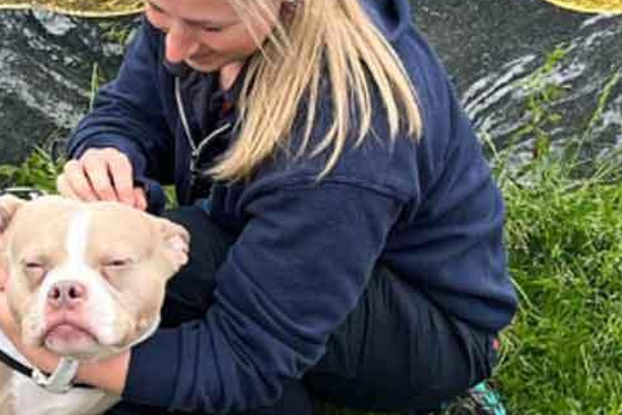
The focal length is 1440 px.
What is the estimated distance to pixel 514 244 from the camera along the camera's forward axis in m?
4.15

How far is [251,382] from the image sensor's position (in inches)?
110

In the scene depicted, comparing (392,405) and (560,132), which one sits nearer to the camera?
(392,405)

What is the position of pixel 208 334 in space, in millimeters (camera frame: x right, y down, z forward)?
(-200, 249, 2810)

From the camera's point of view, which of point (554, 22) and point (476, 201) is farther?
point (554, 22)

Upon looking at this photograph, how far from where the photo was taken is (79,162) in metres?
3.05

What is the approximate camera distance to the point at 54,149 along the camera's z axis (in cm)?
434

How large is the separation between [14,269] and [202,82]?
26.9 inches

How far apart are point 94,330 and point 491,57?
2361 mm

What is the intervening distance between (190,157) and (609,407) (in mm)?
1308

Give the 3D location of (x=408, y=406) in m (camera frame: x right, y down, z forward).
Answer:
(0.22, 0.45, 3.23)

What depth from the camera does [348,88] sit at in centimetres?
273

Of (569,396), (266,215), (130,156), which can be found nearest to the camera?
(266,215)

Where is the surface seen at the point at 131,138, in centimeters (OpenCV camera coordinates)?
(-42, -16, 332)

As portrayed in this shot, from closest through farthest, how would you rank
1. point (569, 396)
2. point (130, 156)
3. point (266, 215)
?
point (266, 215), point (130, 156), point (569, 396)

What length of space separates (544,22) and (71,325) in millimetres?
2489

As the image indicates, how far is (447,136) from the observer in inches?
116

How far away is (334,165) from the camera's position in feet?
8.77

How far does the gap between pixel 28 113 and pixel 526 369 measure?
5.42ft

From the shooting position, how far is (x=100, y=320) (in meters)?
2.47

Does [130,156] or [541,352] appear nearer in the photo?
[130,156]

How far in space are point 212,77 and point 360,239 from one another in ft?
1.81

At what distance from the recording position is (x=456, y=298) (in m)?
3.11
